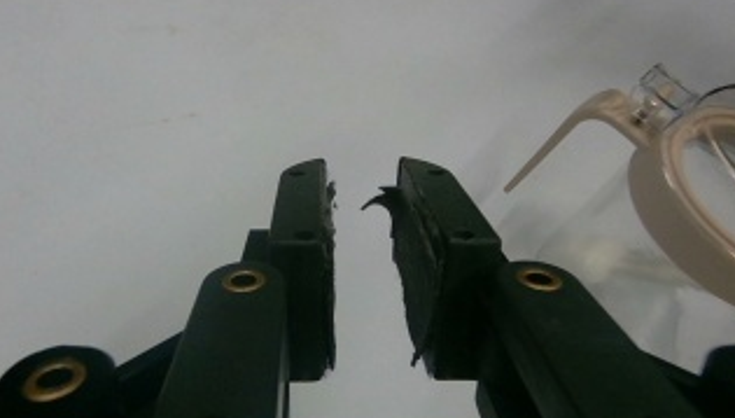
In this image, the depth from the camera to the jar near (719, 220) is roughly 178 mm.
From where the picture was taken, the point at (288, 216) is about 89 mm away.
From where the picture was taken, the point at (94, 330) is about 189 mm away.
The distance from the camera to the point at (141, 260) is 210 mm.
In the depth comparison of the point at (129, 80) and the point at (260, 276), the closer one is the point at (260, 276).
